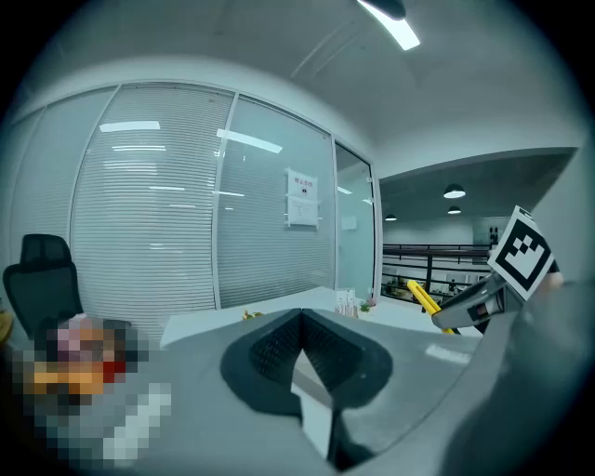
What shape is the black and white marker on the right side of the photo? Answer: The marker is square and tilted onto one corner.
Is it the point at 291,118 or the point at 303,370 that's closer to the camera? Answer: The point at 303,370.
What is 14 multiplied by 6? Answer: It is 84.
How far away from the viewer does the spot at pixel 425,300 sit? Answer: Somewhere near 6.8 inches.
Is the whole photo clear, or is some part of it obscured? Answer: Part of it is obscured, as the lower left area is covered by a blocky pixelated patch.
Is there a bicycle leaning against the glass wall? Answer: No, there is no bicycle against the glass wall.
